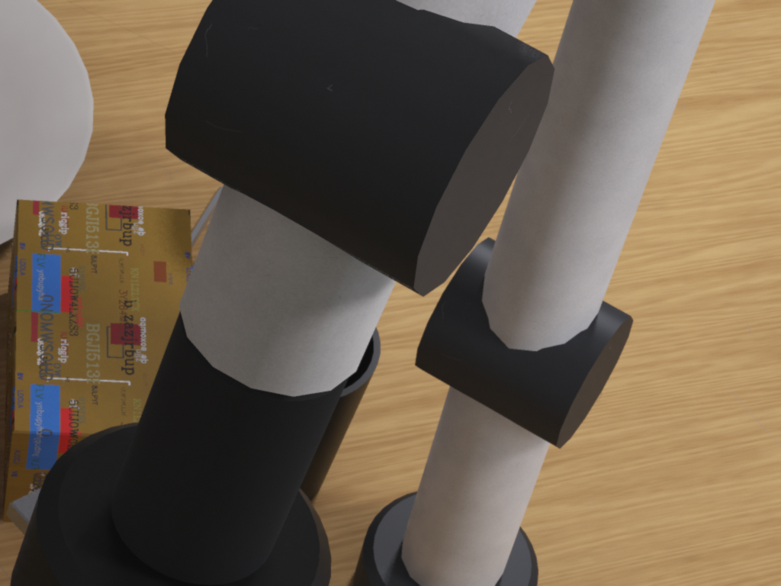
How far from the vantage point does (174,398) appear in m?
0.62

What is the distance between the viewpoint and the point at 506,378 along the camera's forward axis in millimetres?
993

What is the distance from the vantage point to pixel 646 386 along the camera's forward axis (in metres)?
1.26

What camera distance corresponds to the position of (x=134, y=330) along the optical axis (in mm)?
1138

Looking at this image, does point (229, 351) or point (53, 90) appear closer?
point (229, 351)

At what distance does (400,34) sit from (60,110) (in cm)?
75.6

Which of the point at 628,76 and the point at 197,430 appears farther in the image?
the point at 628,76

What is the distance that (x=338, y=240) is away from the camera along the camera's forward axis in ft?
1.84

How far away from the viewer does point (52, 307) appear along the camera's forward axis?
1138mm

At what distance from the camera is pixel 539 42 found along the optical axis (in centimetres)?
140.4

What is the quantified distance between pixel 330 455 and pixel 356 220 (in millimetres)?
604

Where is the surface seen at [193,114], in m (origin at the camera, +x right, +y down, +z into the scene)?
(-0.042, -0.038, 0.557)

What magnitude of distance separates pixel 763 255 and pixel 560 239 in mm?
407

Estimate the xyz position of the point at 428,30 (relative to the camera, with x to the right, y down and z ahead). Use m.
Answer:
(0.008, -0.056, 0.550)

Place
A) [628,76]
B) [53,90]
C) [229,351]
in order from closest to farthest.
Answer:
[229,351]
[628,76]
[53,90]

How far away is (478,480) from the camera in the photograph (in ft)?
3.44

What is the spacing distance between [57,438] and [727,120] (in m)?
0.46

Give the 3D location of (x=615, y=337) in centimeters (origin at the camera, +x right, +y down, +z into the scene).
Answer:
(8.7, 1.7, 99.9)

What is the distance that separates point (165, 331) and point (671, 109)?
31.5 centimetres

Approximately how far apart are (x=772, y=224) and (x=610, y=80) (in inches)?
18.74

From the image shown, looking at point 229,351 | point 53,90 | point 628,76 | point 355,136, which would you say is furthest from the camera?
point 53,90

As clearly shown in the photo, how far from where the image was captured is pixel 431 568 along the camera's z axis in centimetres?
110.2
